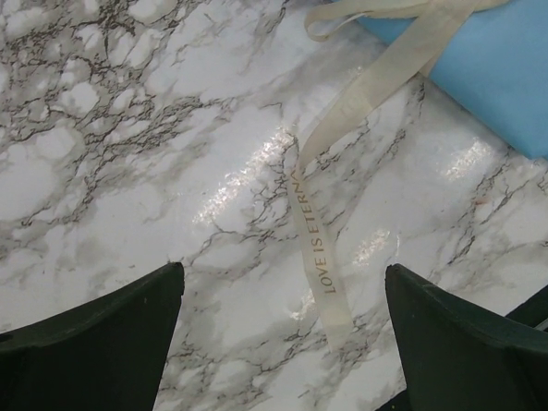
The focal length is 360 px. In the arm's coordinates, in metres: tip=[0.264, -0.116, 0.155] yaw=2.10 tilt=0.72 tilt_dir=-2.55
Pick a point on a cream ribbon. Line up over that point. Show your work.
Cream ribbon: pixel (413, 54)
Spot straight below the gripper: (300, 221)
Offset right in the picture ≈ 0.076 m
Offset up in the picture ≈ 0.114 m
Picture right, in the arm's axes = (cos(yaw), sin(yaw)) = (cos(2.10), sin(2.10)) = (-0.505, 0.863)
Picture up, in the arm's axes = (-sin(yaw), cos(yaw)) = (-0.863, -0.505)
Move = offset right × picture right + offset up × picture up = 0.076 × (-0.505, 0.863) + 0.114 × (-0.863, -0.505) = (-0.137, 0.008) m
Goal = tip + move = (0.264, -0.116) + (-0.137, 0.008) = (0.127, -0.108) m
Length of the move = √((-0.137)² + 0.008²) = 0.137 m
Lined up before the move (within 0.02 m)? 0.137 ≥ 0.02, so no
